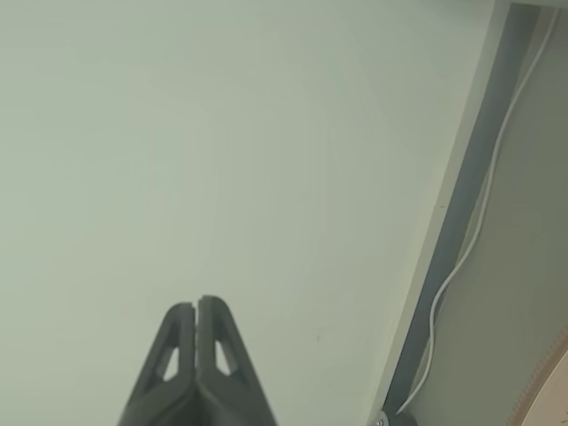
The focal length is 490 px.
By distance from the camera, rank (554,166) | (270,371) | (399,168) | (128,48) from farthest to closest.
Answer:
(270,371)
(399,168)
(554,166)
(128,48)

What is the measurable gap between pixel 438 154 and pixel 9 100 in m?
0.637

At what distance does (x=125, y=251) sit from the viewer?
2.474ft

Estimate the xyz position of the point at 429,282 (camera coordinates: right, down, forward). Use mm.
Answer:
(250, 124, 919)

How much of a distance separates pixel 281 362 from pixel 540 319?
1.418 feet

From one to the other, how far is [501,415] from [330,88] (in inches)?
21.63

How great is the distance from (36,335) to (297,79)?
593 millimetres

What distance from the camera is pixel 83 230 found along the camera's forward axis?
72.1 cm

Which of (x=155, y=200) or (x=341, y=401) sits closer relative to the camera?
(x=155, y=200)

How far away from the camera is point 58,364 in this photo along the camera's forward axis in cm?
80.9

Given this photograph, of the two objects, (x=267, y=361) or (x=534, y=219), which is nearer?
(x=534, y=219)

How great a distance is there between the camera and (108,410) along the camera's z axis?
87.9 centimetres

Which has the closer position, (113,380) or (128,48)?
(128,48)

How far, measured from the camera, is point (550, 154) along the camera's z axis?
73.1cm

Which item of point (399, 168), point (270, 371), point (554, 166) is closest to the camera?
point (554, 166)

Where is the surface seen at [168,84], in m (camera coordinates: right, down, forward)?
(-0.158, -0.175, 0.673)

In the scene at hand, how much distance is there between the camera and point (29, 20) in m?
0.594

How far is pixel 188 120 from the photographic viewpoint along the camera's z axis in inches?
27.60

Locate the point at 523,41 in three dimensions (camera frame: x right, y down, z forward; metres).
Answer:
(0.324, -0.234, 0.775)

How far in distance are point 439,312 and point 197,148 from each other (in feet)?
1.777

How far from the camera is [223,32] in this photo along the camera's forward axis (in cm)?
66.9

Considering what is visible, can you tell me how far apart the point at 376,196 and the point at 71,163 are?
477 mm

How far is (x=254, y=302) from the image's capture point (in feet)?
2.822
